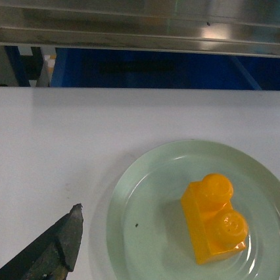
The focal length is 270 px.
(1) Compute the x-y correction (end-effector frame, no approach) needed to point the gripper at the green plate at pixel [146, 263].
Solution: 3 cm left / 11 cm down
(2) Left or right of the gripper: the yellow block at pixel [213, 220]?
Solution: Right
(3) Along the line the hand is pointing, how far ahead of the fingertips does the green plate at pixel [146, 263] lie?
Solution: Around 7 cm
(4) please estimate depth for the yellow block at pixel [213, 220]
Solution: Around 20 cm
